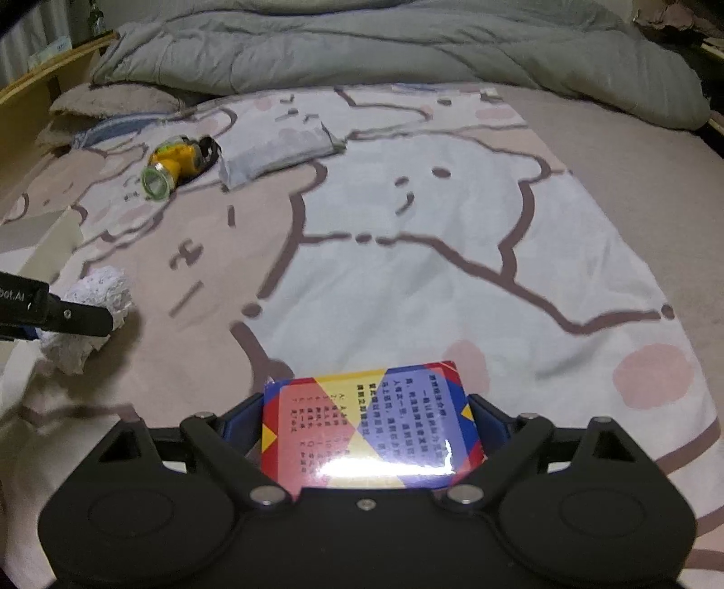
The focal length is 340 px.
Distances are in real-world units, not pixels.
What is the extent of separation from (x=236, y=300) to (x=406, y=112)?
393 millimetres

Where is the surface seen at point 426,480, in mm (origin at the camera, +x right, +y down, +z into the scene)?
(18, 53, 98)

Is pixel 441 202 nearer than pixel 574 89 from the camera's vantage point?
Yes

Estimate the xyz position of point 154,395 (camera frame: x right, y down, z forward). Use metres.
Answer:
(-0.133, 0.050, 0.172)

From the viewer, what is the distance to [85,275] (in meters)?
0.247

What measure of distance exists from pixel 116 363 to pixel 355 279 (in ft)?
0.599

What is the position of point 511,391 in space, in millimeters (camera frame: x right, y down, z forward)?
(76, 42, 168)

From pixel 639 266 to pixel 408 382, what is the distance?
0.227m

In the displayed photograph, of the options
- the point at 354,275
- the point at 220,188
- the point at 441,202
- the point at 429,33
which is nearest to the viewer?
the point at 354,275

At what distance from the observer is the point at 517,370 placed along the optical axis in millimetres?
175

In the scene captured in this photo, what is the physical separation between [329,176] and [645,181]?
1.445 ft

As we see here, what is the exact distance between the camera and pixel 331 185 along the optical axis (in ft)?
1.015

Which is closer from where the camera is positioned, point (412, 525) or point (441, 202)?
point (412, 525)

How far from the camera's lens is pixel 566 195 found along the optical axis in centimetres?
27.9

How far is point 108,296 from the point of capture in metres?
0.165

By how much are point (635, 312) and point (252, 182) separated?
0.370 m

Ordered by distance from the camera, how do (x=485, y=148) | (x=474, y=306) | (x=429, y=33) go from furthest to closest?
(x=429, y=33)
(x=485, y=148)
(x=474, y=306)

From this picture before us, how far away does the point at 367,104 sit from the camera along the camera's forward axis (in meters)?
0.447

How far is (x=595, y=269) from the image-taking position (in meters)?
0.218

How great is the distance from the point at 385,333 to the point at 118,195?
451mm

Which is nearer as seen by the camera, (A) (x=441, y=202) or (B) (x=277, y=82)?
(A) (x=441, y=202)

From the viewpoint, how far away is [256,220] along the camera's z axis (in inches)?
10.89

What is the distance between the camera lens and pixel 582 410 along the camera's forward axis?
0.500ft
